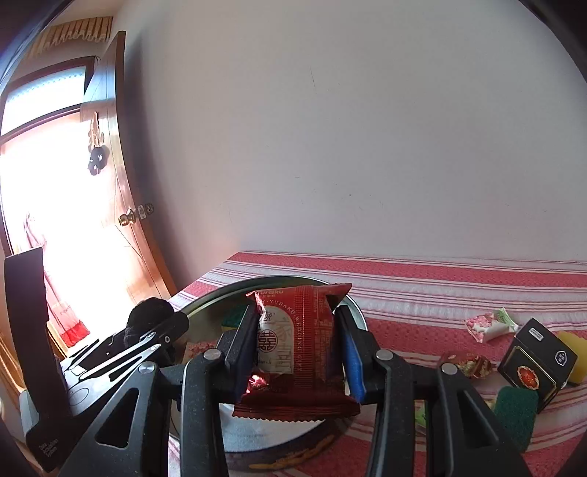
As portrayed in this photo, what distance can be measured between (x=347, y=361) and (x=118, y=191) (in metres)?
1.04

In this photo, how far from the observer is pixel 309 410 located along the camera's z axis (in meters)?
0.08

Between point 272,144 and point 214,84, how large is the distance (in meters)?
0.27

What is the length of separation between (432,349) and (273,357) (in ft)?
0.72

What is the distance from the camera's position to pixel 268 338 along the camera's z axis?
9.4 cm

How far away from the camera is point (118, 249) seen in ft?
3.23

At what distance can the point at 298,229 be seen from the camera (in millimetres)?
544

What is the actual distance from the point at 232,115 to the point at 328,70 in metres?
0.27

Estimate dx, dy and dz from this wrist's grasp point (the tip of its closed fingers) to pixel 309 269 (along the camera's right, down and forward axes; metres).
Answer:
(0.028, 0.001, 0.345)

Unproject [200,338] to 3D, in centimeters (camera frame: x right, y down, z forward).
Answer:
(-14.6, 13.2, 30.6)

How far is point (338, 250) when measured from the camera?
0.52 meters

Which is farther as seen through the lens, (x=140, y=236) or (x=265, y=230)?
(x=140, y=236)

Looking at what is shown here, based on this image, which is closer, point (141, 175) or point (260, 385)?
point (260, 385)

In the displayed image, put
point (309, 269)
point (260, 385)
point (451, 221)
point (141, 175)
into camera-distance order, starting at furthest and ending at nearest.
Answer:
point (141, 175) → point (309, 269) → point (451, 221) → point (260, 385)

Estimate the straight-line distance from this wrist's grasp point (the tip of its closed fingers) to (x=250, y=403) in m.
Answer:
0.06

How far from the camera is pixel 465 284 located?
11.53 inches

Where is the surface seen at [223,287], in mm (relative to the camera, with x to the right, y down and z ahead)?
(-111, 55, 332)

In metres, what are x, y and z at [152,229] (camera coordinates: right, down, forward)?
(-0.568, -0.091, 0.766)

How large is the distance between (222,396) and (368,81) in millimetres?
469

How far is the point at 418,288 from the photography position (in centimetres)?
32.6

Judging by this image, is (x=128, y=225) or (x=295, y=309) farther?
(x=128, y=225)

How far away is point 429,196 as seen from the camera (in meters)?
0.36

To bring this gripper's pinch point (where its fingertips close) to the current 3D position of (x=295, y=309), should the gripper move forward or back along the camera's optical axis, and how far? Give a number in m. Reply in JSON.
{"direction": "back", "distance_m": 0.031}

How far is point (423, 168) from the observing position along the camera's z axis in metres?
0.34

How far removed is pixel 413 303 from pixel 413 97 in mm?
352

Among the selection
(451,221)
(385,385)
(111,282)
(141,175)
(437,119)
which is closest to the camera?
(385,385)

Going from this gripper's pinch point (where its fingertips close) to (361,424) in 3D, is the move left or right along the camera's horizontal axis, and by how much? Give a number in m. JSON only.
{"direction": "right", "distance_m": 0.060}
